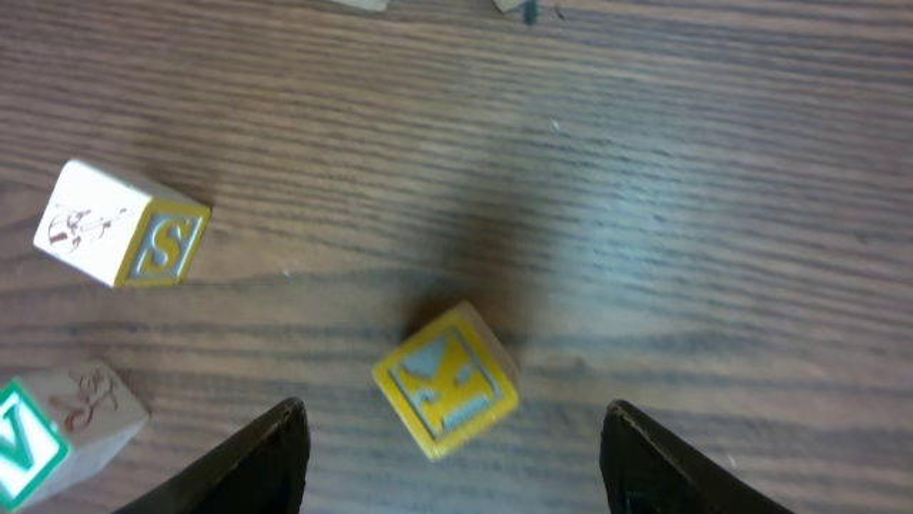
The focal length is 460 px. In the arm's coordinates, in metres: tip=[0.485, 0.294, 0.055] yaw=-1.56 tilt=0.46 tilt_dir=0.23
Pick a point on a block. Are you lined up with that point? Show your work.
Block: pixel (121, 227)
Spot straight below the gripper: (462, 392)
Gap right in the picture ≈ -0.102 m
Gap up in the picture ≈ 0.043 m
Picture right, in the arm's axes = (cos(yaw), sin(yaw)) = (cos(-1.56), sin(-1.56)) = (0.011, -1.000)
Picture up, in the arm's axes = (-sin(yaw), cos(yaw)) = (1.000, 0.011)
Move = gap right × picture right + gap up × picture up = -0.102 × (0.011, -1.000) + 0.043 × (1.000, 0.011) = (0.042, 0.102) m
Goal = tip + move = (0.485, 0.294) + (0.042, 0.102) = (0.527, 0.396) m
Distance to move = √(0.042² + 0.102²) = 0.110 m
Lined up (within 0.02 m)? 0.110 ≥ 0.02, so no
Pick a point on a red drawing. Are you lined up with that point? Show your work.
Red drawing: pixel (93, 399)
Spot straight below the gripper: (462, 392)
Gap right in the picture ≈ -0.126 m
Gap up in the picture ≈ -0.013 m
Picture right, in the arm's axes = (cos(yaw), sin(yaw)) = (cos(-1.56), sin(-1.56)) = (0.011, -1.000)
Picture up, in the arm's axes = (-sin(yaw), cos(yaw)) = (1.000, 0.011)
Move = gap right × picture right + gap up × picture up = -0.126 × (0.011, -1.000) + (-0.013) × (1.000, 0.011) = (-0.014, 0.126) m
Goal = tip + move = (0.485, 0.294) + (-0.014, 0.126) = (0.471, 0.420) m
Distance to move = √((-0.014)² + 0.126²) = 0.127 m
Lined up (within 0.02 m)? 0.127 ≥ 0.02, so no
